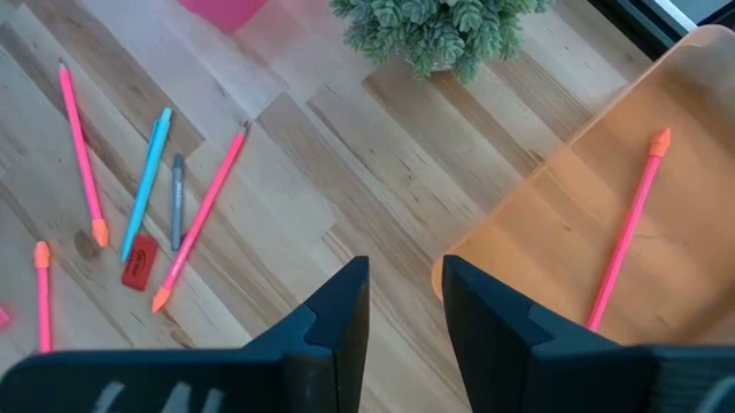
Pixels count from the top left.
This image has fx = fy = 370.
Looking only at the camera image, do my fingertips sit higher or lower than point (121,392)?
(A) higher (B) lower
A
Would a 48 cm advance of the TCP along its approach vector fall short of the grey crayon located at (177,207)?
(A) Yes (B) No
B
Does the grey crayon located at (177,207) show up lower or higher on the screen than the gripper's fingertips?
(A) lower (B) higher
B
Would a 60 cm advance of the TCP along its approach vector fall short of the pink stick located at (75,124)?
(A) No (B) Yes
A
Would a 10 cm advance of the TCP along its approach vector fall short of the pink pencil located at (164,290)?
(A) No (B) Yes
B
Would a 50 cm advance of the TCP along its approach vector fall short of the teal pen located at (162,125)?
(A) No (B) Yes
A
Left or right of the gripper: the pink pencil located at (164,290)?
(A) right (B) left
B
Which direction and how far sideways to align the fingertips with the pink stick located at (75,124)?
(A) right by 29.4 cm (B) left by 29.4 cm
B
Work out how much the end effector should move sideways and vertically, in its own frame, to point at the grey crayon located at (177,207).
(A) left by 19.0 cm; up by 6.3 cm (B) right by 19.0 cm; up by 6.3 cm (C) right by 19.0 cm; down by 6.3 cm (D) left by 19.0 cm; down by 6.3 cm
D
